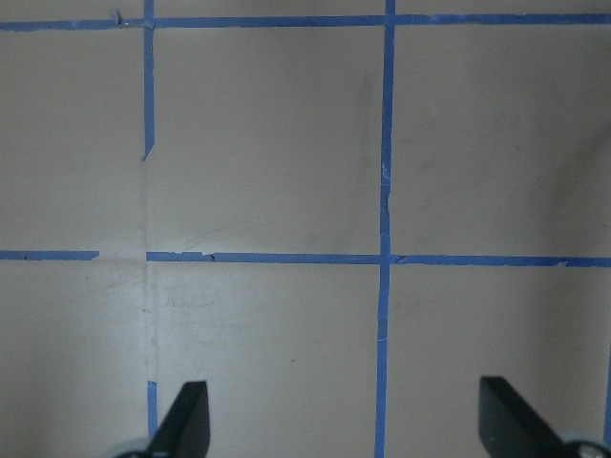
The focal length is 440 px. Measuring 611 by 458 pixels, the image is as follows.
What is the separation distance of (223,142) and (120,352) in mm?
253

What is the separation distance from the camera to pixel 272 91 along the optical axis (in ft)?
1.473

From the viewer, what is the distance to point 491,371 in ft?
1.521

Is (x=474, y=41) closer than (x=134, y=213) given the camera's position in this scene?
Yes

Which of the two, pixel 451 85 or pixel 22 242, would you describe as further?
pixel 22 242

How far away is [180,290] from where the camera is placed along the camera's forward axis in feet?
1.548

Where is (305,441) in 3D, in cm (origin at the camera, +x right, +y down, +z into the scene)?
(-0.3, 23.0, 48.0)

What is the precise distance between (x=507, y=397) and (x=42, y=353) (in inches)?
19.98

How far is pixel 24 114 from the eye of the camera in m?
0.463

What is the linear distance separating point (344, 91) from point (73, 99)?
11.04 inches

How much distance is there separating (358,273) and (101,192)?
28.2cm

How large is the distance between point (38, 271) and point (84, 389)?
0.456 ft

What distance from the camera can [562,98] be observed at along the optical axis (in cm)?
43.6

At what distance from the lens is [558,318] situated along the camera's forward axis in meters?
0.455

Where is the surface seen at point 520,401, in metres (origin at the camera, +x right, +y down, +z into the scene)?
(0.061, 0.049, 0.126)

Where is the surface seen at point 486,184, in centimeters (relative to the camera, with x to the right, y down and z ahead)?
(18.0, -4.5, 44.7)

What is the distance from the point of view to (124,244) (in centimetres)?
47.0

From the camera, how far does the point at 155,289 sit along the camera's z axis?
47.3 cm

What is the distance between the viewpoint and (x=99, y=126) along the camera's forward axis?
46.1 cm

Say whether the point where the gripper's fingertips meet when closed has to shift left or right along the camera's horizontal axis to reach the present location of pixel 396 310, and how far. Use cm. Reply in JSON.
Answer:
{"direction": "right", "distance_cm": 8.1}

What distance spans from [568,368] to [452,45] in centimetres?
35.2

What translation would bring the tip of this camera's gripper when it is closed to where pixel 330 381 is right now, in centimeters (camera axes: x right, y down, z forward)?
(1.3, 10.4, 31.3)

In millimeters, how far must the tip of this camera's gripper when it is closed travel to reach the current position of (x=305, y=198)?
310

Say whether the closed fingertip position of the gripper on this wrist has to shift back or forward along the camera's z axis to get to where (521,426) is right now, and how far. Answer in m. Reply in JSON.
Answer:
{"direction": "back", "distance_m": 0.046}
